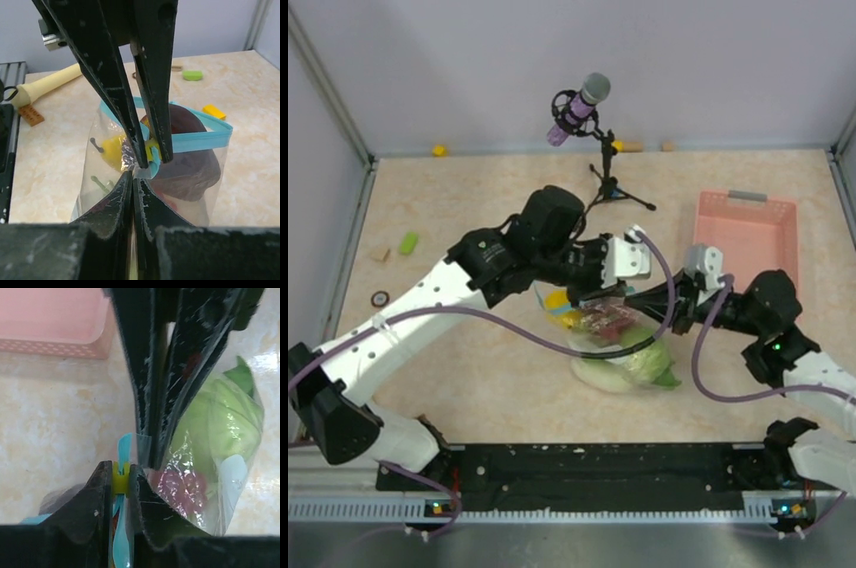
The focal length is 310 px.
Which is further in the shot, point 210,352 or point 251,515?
point 251,515

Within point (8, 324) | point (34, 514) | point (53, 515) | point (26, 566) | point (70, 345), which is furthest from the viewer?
point (8, 324)

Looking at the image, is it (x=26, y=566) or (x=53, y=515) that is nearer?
(x=26, y=566)

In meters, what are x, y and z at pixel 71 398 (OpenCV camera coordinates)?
(-0.094, -0.041, 0.420)

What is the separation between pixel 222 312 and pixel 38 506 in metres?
0.379

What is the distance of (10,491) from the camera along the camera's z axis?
42.0 centimetres

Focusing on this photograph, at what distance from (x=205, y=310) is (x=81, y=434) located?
32.7 centimetres

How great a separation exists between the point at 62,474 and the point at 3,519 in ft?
0.354

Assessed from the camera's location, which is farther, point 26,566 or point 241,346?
point 241,346

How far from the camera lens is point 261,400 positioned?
0.383 m

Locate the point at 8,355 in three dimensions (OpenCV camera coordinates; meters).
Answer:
(-0.193, -0.106, 0.441)

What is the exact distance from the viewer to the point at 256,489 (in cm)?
37.5

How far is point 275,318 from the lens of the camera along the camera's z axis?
39.0 centimetres

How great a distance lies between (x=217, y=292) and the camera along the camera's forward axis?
0.100 m

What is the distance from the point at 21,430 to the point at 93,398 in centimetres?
11.4

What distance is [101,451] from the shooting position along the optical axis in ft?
1.333

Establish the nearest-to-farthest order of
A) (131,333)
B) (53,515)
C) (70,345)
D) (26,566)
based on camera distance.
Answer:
(26,566), (53,515), (131,333), (70,345)

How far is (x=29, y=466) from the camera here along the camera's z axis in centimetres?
41.9

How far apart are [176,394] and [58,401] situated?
32.4 centimetres

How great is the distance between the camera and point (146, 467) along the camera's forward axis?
14.9 cm

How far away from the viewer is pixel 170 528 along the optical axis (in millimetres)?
77

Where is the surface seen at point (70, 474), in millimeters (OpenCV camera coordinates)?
(-94, 62, 409)

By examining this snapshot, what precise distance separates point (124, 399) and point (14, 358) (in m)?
0.176
